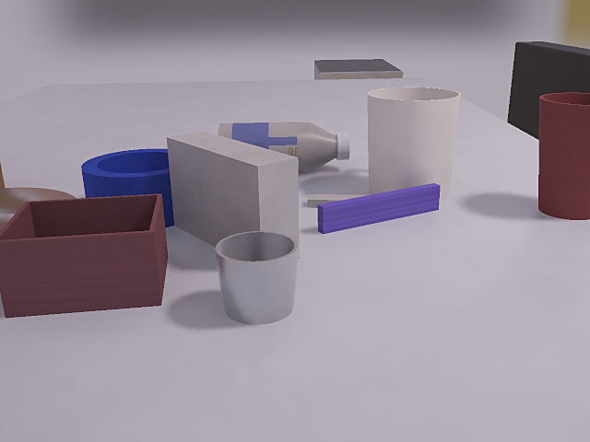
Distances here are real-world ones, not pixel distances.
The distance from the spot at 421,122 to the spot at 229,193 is 19.9 cm.
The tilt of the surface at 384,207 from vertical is 0°.
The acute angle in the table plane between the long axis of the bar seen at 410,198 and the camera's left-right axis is 28°.
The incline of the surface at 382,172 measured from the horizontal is 87°.
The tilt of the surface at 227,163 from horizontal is 90°.
